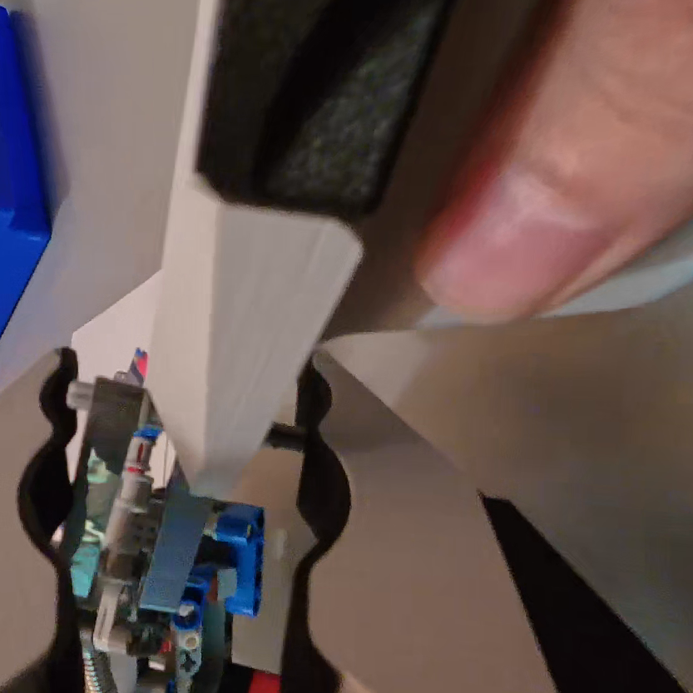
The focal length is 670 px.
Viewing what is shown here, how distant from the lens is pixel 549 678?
0.074 m

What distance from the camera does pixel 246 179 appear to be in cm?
5.3

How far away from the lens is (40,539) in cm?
8.4

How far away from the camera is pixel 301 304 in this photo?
0.216ft

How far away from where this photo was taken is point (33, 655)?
0.203ft

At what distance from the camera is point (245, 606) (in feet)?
0.481

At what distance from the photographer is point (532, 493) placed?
14.7 cm

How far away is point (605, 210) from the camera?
0.062m
